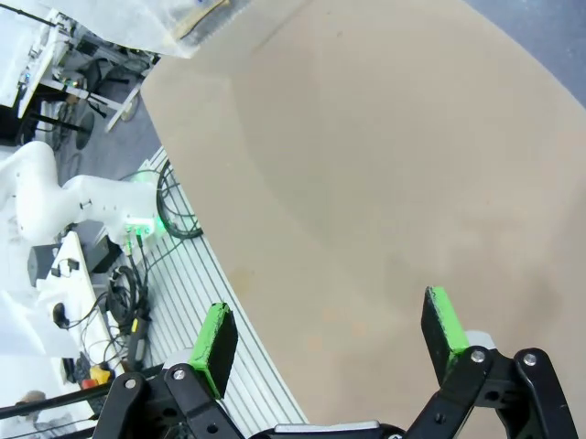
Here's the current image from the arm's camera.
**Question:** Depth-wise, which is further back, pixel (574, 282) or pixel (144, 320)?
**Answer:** Pixel (144, 320)

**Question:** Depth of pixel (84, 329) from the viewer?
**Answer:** 72.3 centimeters

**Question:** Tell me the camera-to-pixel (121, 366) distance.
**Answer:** 67.1 centimeters

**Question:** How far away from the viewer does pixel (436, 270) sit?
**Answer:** 31.6 centimeters

